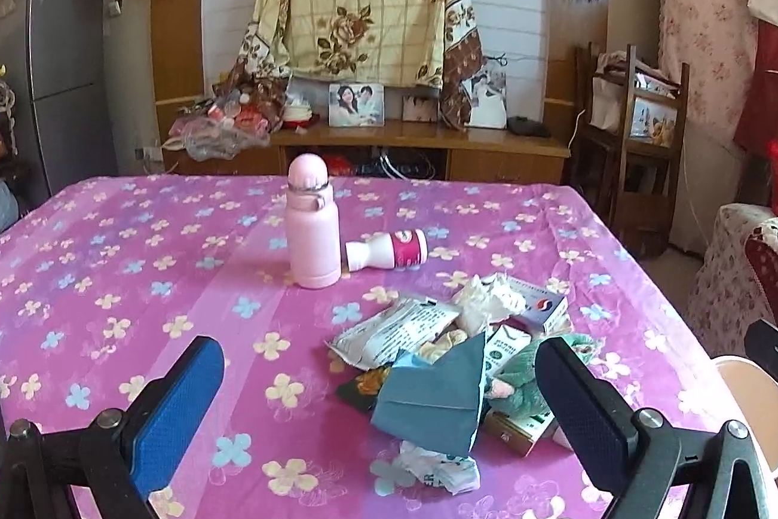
The width of the pink flask at column 309, row 211 is seven centimetres.
The image puts the pink flask at column 309, row 211 at a depth of forty-three centimetres.
Between the pink label at column 406, row 243 and the blue paper at column 429, row 405, the one closer to the camera is the blue paper.
Physically, the pink flask at column 309, row 211 is about seventeen centimetres in length.
